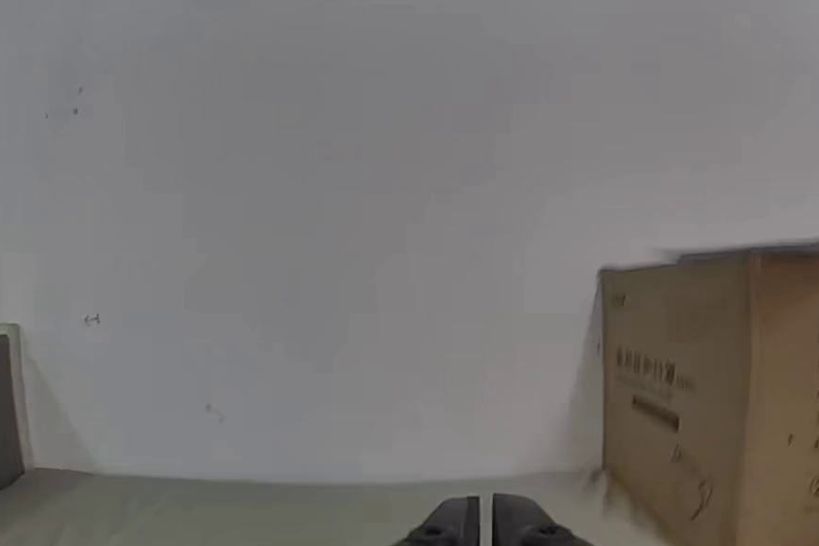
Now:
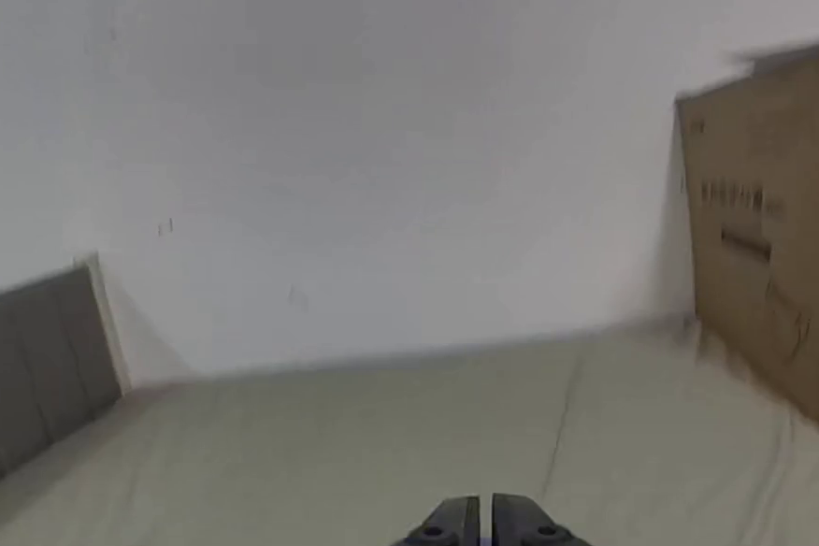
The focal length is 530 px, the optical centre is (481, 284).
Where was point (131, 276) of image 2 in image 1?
[50, 356]
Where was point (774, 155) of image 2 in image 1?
[690, 336]
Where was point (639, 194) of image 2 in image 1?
[558, 355]
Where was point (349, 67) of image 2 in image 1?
[299, 196]
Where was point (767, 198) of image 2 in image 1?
[679, 373]
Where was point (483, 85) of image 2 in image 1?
[424, 235]
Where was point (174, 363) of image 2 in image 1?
[80, 453]
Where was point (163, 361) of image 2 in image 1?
[69, 448]
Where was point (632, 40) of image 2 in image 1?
[568, 209]
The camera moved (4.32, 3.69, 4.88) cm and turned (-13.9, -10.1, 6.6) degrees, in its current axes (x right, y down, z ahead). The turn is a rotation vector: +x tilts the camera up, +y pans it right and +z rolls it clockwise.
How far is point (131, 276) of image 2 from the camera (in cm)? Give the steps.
In image 1: (50, 356)
Lens distortion: too large to triangulate
Estimated depth: about 121.4 cm
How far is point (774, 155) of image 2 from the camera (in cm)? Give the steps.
In image 1: (690, 336)
Lens distortion: too large to triangulate
Estimated depth: about 69.7 cm
